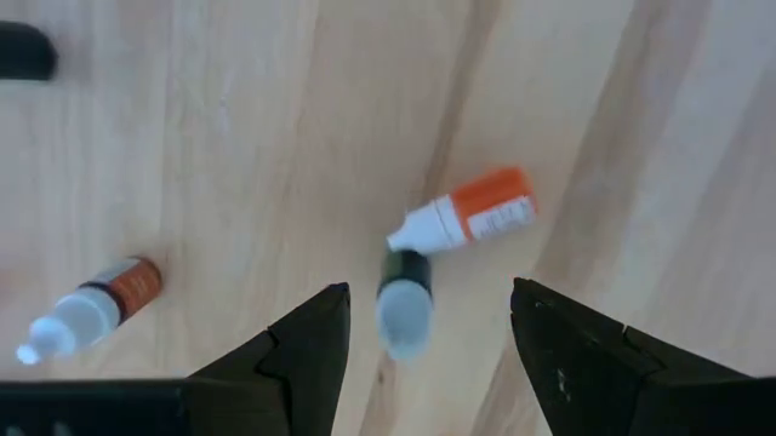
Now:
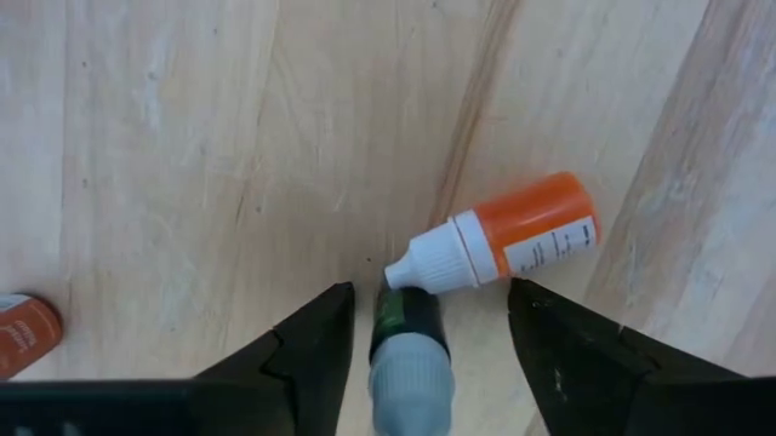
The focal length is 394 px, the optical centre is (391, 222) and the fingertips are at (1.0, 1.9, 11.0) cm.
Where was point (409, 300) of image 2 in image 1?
[405, 260]
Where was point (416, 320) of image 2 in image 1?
[411, 273]
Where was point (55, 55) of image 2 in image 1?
[159, 91]
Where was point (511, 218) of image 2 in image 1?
[473, 200]
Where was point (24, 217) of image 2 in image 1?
[137, 202]
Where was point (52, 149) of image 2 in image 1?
[156, 154]
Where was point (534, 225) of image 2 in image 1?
[488, 205]
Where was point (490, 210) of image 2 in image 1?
[459, 194]
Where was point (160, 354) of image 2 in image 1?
[230, 299]
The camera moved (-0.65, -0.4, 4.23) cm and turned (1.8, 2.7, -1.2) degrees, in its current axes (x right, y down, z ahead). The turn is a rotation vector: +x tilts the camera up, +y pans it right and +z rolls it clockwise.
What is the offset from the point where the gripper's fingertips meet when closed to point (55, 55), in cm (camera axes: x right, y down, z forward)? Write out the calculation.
Same point in image 1: (159, 91)
Lens distortion: small
Without the rotation = (159, 91) rotated by (-1.8, -2.7, 1.2) degrees = (139, 96)
Shift in x = 139 - 55 = 84 px
Pixels from centre = 139 - 391 = -252 px
Depth = (focal length × move right - pixels from centre × move ahead) / shift = (394 × (-0.65) - (-252) × 4.23) / 84 = (-256.1 - (-1065.96)) / 84 = 809.86 / 84 = 9.6 cm
Right of the camera ≈ -8.3 cm
Down from the camera ≈ -4.2 cm
From the fingertips = (right, down, depth) - fingertips = (-8.3, -4.2, 9.6) - (1.0, 1.9, 11.0) = (-9.3, -6.1, -1.4) cm
Between the fingers? no
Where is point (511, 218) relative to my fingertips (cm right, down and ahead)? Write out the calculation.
Same point in image 1: (473, 200)
Lens distortion: small
Without the rotation = (473, 200) rotated by (-1.8, -2.7, 1.2) degrees = (454, 214)
Shift in x = 454 - 511 = -57 px
Pixels from centre = 454 - 391 = 63 px
Depth = (focal length × move right - pixels from centre × move ahead) / shift = (394 × (-0.65) - 63 × 4.23) / (-57) = (-256.1 - 266.49) / (-57) = -522.59 / (-57) = 9.2 cm
Right of the camera = (x - centre x) × depth / focal length = (511 - 391) × 9.2 / 394 = 2.8 cm
Down from the camera = (y - centre y) × depth / focal length = (218 - 222) × 9.2 / 394 = -0.1 cm
From the fingertips = (right, down, depth) - fingertips = (2.8, -0.1, 9.2) - (1.0, 1.9, 11.0) = (1.8, -2.0, -1.8) cm
Between the fingers? no
